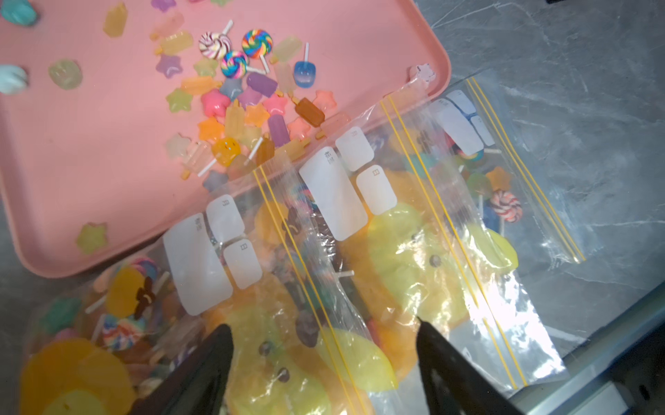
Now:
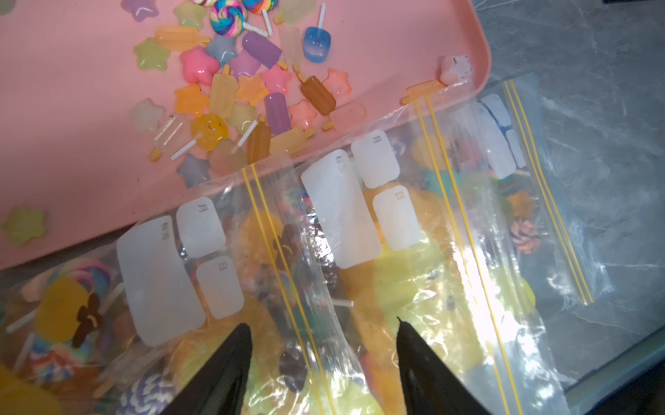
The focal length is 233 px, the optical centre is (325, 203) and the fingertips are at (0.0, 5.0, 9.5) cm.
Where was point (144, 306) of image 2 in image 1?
[186, 284]
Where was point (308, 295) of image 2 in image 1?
[315, 267]
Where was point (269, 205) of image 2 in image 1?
[277, 197]
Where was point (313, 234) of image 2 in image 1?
[314, 216]
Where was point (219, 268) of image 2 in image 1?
[240, 248]
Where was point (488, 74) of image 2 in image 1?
[449, 75]
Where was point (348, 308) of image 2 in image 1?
[350, 277]
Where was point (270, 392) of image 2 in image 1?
[289, 349]
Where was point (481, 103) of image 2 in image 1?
[446, 98]
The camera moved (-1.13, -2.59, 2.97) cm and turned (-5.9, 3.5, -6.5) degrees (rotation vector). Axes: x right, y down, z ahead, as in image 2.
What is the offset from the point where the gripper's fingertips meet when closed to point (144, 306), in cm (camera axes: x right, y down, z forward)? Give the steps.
In image 1: (186, 284)
Lens distortion: small
With the camera's turn undone = (186, 284) rotated by (5.9, -3.5, 6.5) degrees = (163, 244)
Shift in y = 244 - 306 = -62 px
Pixels from centre = 244 - 203 = 41 px
Depth = (focal length * move down - pixels from centre * move ahead) / shift = (233 * (-2.59) - 41 * 2.97) / (-62) = (-603.47 - 121.77) / (-62) = -725.24 / (-62) = 11.7 cm
Right of the camera ≈ -9.1 cm
Down from the camera ≈ 4.9 cm
From the fingertips = (right, down, depth) - fingertips = (-9.1, 4.9, 11.7) - (0.0, 5.0, 9.5) = (-9.1, -0.1, 2.2) cm
Would the fingertips close on that exact spot? no
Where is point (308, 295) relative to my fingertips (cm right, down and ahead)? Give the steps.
In image 1: (315, 267)
Lens distortion: small
With the camera's turn undone = (315, 267) rotated by (5.9, -3.5, 6.5) degrees = (295, 240)
Shift in y = 240 - 295 = -55 px
Pixels from centre = 240 - 203 = 37 px
Depth = (focal length * move down - pixels from centre * move ahead) / shift = (233 * (-2.59) - 37 * 2.97) / (-55) = (-603.47 - 109.89) / (-55) = -713.36 / (-55) = 13.0 cm
Right of the camera ≈ -0.9 cm
Down from the camera ≈ 4.8 cm
From the fingertips = (right, down, depth) - fingertips = (-0.9, 4.8, 13.0) - (0.0, 5.0, 9.5) = (-0.9, -0.2, 3.5) cm
Would the fingertips close on that exact spot? no
